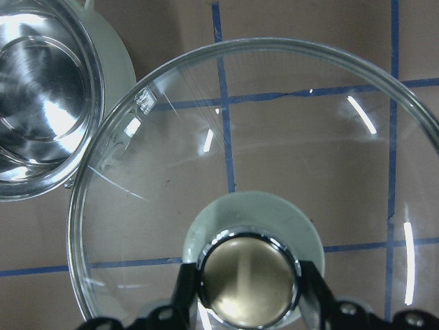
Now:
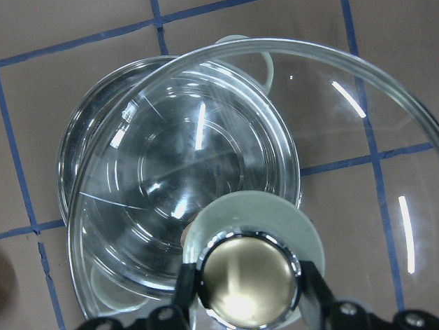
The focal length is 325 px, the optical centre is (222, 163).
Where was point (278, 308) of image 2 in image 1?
moved
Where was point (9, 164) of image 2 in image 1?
out of view
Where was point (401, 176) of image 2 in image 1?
[245, 122]
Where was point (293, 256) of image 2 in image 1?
moved
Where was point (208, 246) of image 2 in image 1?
moved
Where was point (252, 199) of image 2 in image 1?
moved
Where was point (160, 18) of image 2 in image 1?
out of view
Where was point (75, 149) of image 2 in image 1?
out of view
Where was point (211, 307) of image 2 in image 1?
moved
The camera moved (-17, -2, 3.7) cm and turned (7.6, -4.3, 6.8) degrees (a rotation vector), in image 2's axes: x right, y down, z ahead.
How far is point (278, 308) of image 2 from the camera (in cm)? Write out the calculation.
Same point in image 1: it moved, so can't triangulate
Depth ≈ 14.3 cm
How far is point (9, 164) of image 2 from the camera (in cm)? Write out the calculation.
Same point in image 1: out of view, so can't triangulate
Depth ≈ 46.7 cm
